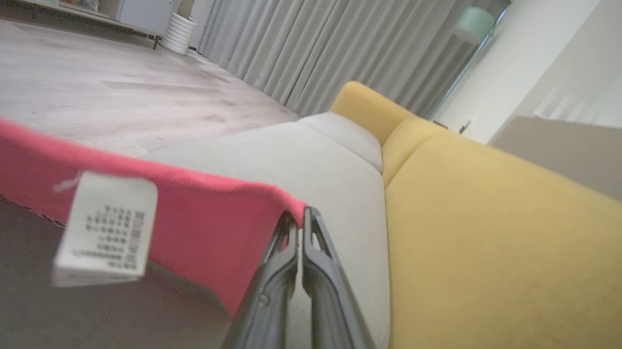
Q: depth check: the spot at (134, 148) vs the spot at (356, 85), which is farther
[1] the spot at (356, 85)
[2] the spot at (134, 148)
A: [1]
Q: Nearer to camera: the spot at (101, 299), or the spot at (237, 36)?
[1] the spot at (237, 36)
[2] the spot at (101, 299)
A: [2]
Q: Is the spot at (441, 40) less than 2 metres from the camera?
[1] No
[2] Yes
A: [1]
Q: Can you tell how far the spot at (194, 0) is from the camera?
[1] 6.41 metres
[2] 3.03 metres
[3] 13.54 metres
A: [2]
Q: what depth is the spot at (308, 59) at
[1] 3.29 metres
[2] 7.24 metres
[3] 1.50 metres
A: [1]
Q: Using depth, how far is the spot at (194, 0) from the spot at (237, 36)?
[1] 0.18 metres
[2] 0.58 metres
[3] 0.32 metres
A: [2]
